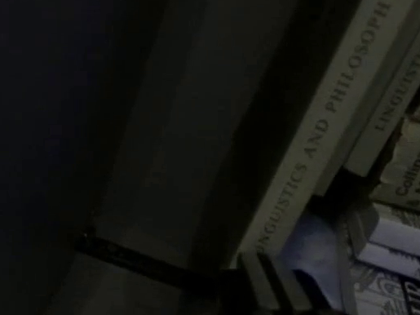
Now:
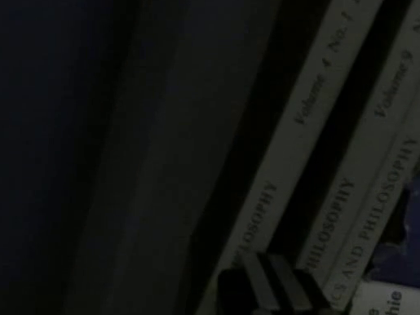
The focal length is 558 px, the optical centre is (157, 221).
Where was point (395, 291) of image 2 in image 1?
out of view
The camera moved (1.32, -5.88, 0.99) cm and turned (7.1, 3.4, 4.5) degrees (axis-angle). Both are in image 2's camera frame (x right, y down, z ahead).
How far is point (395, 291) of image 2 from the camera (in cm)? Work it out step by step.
Same point in image 1: out of view, so can't triangulate
Estimated depth ≈ 16.6 cm
